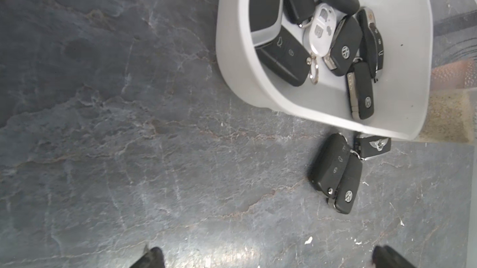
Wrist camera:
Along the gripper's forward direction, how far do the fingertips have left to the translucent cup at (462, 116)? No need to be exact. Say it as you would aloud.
seventeen centimetres
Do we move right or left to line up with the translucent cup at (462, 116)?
right
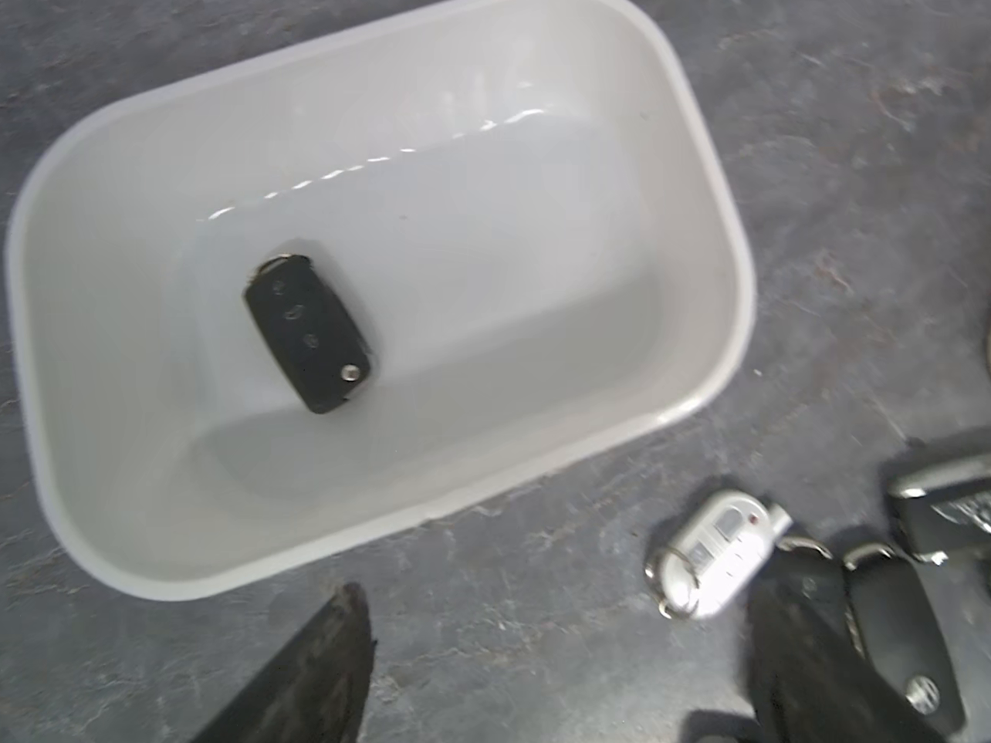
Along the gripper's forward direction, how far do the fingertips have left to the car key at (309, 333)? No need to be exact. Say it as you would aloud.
thirteen centimetres
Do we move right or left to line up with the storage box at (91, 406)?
left
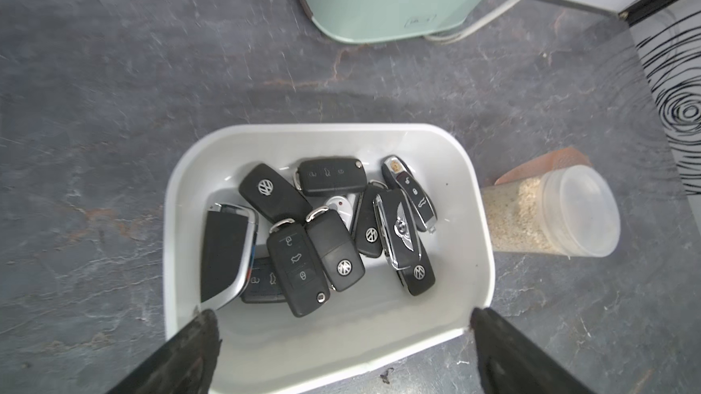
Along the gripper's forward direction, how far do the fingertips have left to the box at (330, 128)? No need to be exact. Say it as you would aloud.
fourteen centimetres
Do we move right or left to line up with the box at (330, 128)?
left
